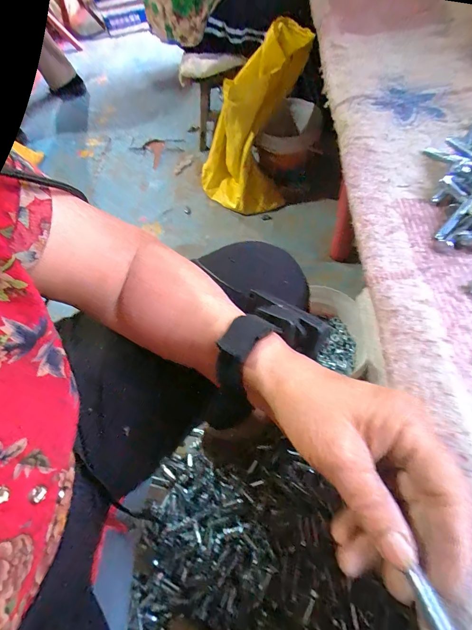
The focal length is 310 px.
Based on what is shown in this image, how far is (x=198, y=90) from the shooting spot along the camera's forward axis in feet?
3.804

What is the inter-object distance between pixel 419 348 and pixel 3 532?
31.6 centimetres

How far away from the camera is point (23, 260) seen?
21.7 cm

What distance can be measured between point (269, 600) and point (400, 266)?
503mm

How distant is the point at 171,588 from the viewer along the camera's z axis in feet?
1.698

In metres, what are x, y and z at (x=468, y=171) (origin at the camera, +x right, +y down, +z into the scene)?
(0.211, -0.130, 0.283)

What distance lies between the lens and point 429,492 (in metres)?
0.146

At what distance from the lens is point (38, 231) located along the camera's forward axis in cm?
21.5

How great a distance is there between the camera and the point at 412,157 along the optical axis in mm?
344

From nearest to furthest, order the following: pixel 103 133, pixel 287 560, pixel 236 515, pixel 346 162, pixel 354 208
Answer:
pixel 354 208 → pixel 346 162 → pixel 287 560 → pixel 236 515 → pixel 103 133

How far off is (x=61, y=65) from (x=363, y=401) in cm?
184.4

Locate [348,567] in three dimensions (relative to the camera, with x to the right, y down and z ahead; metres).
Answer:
(0.057, 0.128, 0.158)

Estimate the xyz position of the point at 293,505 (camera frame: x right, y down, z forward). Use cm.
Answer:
(9.4, 31.3, 51.4)

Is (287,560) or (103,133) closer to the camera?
(287,560)

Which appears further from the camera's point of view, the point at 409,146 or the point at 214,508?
the point at 214,508

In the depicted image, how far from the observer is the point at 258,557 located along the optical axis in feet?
1.531

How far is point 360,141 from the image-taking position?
0.361m

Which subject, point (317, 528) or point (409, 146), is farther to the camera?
point (317, 528)

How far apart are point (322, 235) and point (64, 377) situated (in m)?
0.812

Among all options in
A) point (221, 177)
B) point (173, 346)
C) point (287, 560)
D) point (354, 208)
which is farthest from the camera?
point (221, 177)

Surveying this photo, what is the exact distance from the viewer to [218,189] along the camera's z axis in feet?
3.440

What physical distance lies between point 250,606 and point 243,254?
513 mm

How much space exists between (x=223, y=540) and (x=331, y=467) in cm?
44.5
